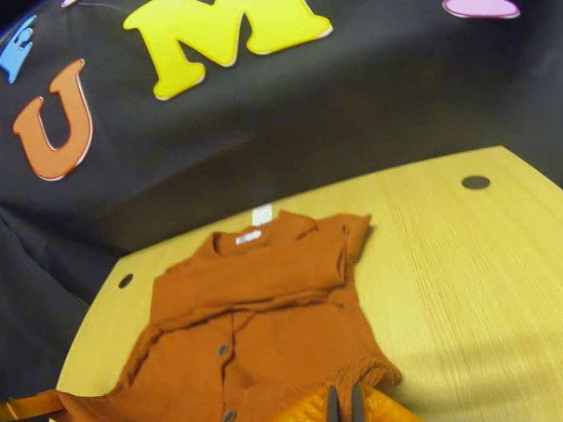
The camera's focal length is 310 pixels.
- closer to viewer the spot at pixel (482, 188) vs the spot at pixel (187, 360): spot at pixel (187, 360)
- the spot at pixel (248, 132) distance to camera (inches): 23.2
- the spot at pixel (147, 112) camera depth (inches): 22.4
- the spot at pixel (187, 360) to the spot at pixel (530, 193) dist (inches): 25.8
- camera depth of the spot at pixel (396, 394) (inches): 8.9
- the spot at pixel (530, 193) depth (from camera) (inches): 15.5
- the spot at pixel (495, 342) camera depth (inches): 8.7
